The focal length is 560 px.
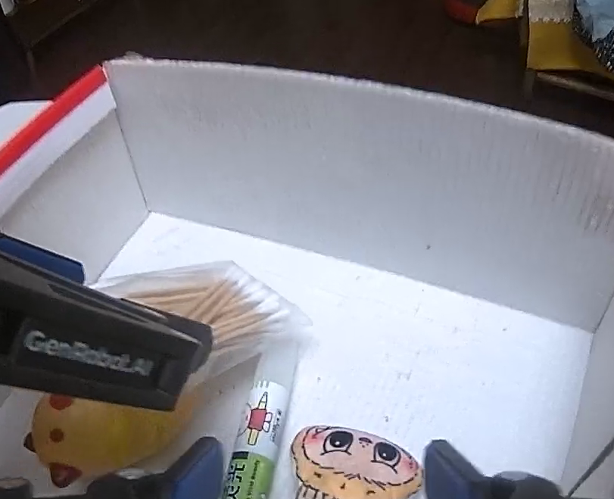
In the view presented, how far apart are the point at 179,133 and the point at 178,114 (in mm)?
12

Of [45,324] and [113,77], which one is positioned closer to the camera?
[45,324]

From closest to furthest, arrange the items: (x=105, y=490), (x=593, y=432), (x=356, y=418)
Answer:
(x=105, y=490) → (x=593, y=432) → (x=356, y=418)

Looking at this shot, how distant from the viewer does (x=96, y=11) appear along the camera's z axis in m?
2.681

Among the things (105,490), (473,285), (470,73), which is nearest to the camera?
(105,490)

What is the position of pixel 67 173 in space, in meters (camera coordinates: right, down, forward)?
(-0.123, -0.042, 0.272)

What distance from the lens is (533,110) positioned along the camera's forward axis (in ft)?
5.376

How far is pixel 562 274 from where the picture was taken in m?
0.241

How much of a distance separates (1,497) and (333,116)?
204mm

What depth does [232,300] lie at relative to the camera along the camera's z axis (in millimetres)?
245

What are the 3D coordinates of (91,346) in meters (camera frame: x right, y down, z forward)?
(-0.045, 0.019, 0.109)

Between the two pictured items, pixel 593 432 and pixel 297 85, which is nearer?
pixel 593 432

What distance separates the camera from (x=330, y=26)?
220.6 cm

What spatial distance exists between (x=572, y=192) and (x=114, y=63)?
229 mm

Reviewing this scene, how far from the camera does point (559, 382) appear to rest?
241mm

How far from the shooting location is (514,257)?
25.0cm

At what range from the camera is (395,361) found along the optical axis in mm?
259

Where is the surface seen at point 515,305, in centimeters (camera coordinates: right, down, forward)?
(10.5, 2.7, 26.9)

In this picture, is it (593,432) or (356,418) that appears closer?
(593,432)

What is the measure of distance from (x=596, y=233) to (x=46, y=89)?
237.0 cm

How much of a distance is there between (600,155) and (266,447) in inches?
6.94

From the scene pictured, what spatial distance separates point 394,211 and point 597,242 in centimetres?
9.6

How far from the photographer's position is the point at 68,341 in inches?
4.10
